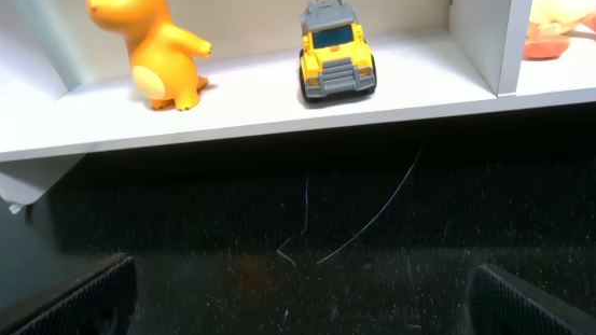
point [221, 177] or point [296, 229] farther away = point [221, 177]
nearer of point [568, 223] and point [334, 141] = point [568, 223]
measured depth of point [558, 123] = 373 mm
